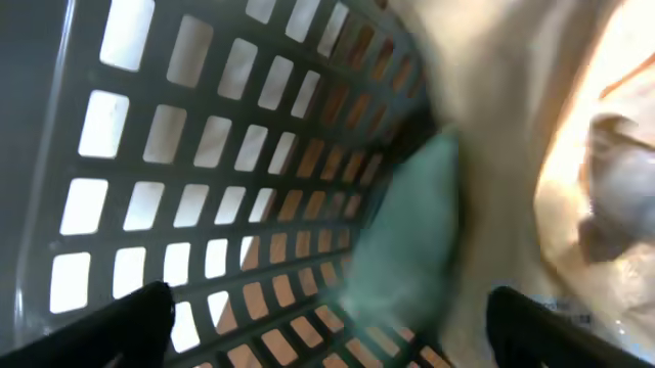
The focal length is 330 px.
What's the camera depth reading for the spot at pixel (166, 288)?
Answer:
Maybe 9.4 cm.
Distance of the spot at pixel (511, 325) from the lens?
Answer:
8.2 cm.
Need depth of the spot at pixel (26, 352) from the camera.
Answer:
Approximately 5.7 cm.
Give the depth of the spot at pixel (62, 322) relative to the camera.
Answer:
13.5 cm, roughly.
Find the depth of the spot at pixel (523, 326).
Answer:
7.6 cm or so.
